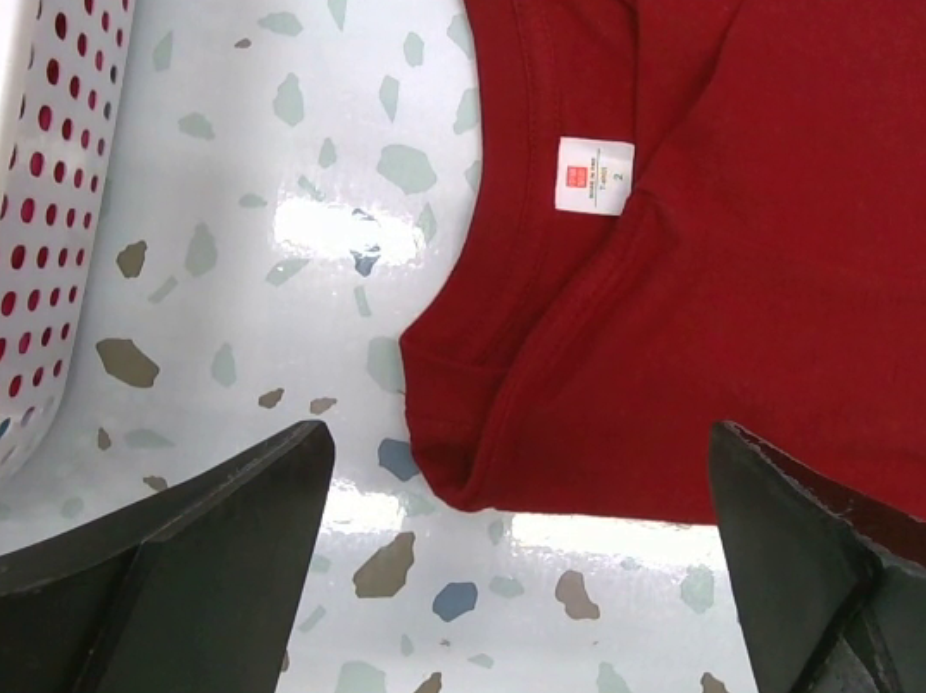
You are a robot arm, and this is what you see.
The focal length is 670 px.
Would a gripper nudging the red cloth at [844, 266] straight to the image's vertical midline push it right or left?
left

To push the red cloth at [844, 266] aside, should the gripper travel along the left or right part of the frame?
right

